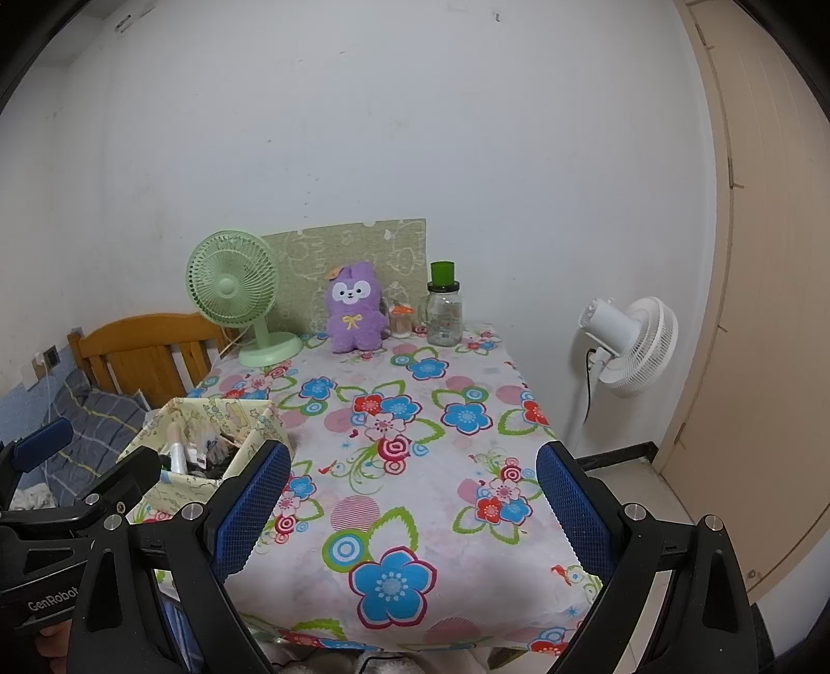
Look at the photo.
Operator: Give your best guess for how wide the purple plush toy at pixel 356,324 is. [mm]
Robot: 124 millimetres
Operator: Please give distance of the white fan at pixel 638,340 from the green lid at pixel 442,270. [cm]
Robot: 52.7 centimetres
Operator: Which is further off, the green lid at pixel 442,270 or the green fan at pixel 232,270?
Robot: The green lid
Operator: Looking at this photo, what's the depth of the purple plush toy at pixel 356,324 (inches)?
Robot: 27.8 inches
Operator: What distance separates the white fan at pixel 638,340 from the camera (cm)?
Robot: 66.1 centimetres
